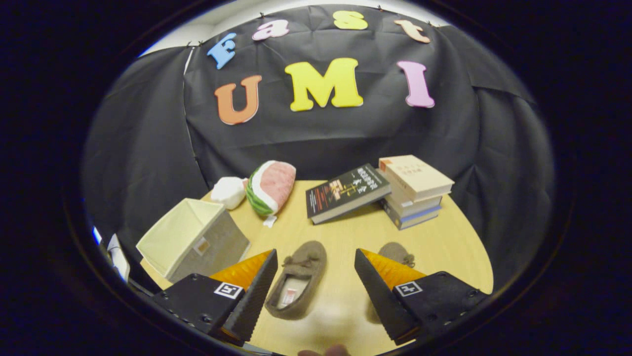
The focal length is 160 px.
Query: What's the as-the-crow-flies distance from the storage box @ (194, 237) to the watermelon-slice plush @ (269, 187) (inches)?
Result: Around 12.4in.
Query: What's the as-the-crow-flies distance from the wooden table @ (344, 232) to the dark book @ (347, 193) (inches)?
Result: Around 5.2in.
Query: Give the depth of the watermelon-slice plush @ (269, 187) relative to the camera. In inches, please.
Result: Roughly 19.6in.
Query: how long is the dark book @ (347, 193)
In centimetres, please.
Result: That's around 25.8cm.
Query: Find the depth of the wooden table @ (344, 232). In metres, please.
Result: 0.418m, roughly.
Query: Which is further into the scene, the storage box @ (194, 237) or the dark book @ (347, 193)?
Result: That's the dark book.
